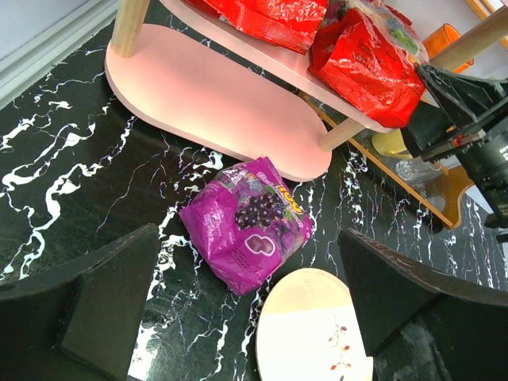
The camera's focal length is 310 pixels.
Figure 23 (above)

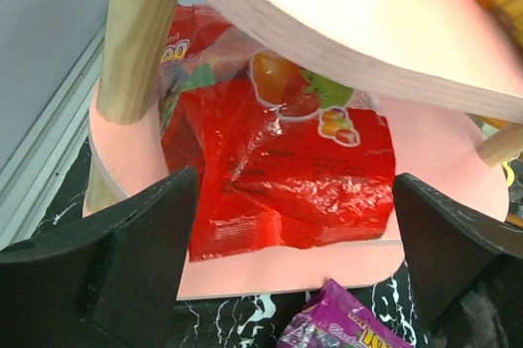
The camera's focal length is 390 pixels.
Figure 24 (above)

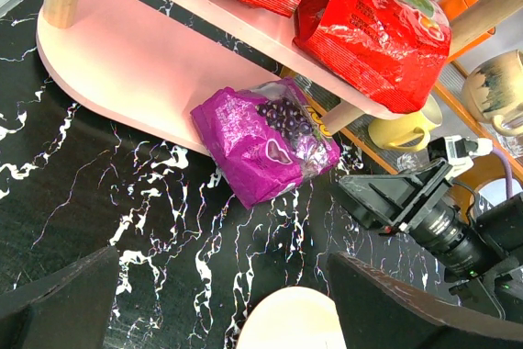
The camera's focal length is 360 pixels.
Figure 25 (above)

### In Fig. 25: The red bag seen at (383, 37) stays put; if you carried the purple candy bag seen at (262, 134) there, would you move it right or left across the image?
Right.

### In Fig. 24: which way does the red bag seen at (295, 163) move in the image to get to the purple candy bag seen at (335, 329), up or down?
Down.

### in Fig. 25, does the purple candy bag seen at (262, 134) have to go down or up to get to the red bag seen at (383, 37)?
Up.

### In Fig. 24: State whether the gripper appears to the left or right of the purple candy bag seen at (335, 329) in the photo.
Left.

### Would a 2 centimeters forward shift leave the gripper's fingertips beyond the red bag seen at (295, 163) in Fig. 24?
No.

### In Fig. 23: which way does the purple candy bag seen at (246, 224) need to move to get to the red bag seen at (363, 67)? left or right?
Right.

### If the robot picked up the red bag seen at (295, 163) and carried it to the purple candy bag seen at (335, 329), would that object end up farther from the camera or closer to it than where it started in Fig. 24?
Farther.

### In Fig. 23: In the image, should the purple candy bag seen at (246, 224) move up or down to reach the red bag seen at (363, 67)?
Up.

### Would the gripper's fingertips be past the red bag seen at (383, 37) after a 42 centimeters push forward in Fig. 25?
Yes.

